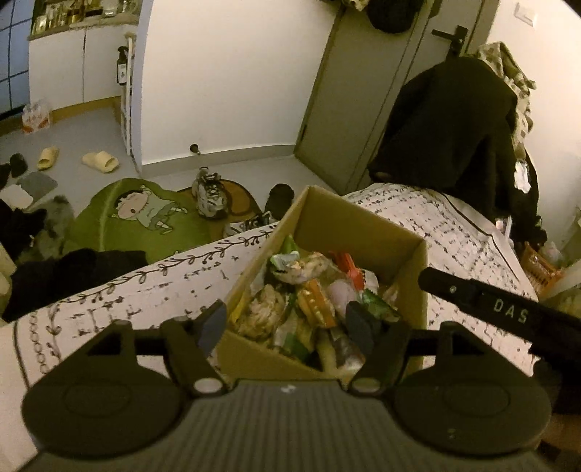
the point at (315,133) depth (from camera) ... 1466mm.
farther from camera (the point at (276,102) vs the point at (417,164)) ... The point at (276,102).
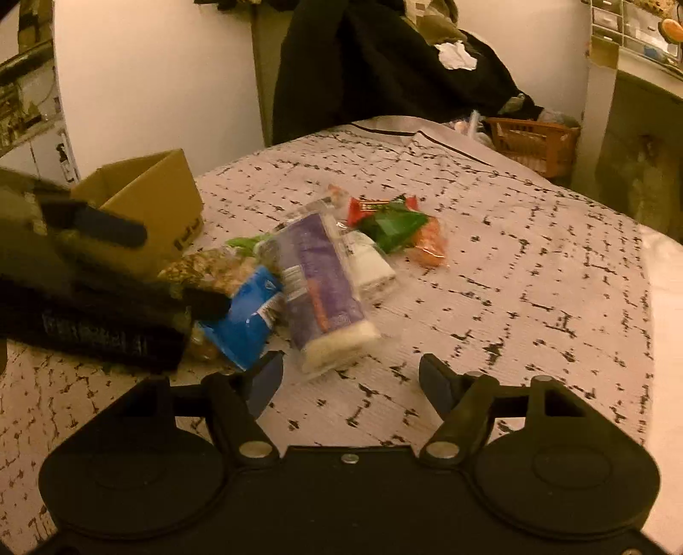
the point at (498,342) depth (from camera) ... 176mm.
farther from camera (the point at (550,328) vs the point at (337,207)) ... The point at (337,207).
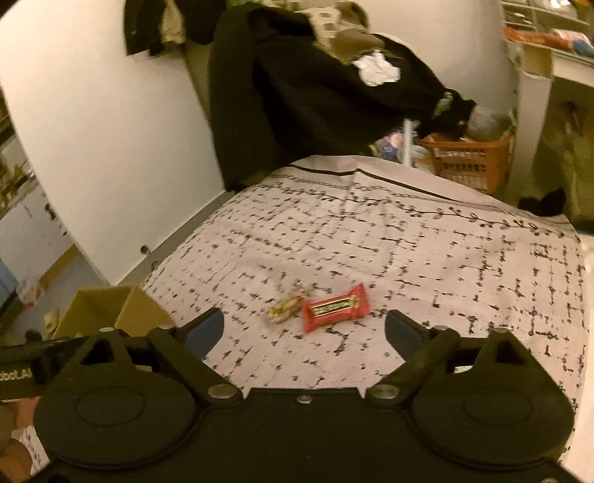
the point at (392,62) depth (from camera) ... 449mm.
farther from camera (the point at (470,84) vs the point at (327,377)) ... The point at (470,84).
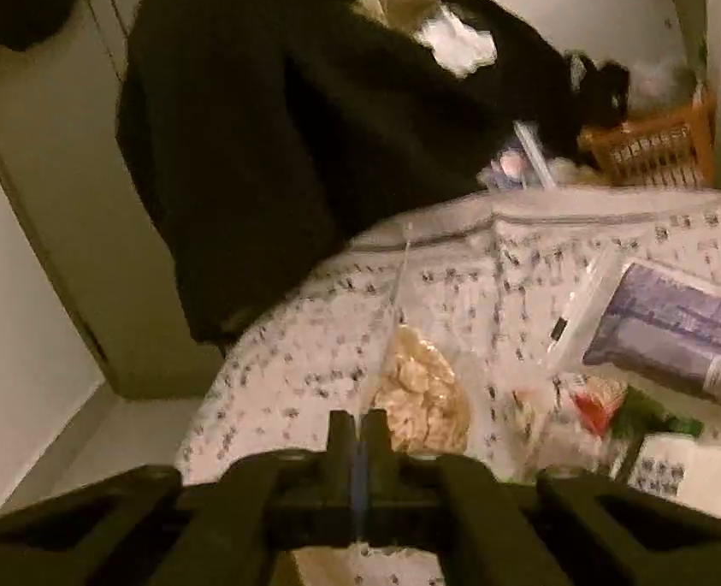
the point at (718,381) depth (from camera) ... 182mm.
farther from camera (the point at (396,568) vs the point at (193,364)) ... The point at (193,364).
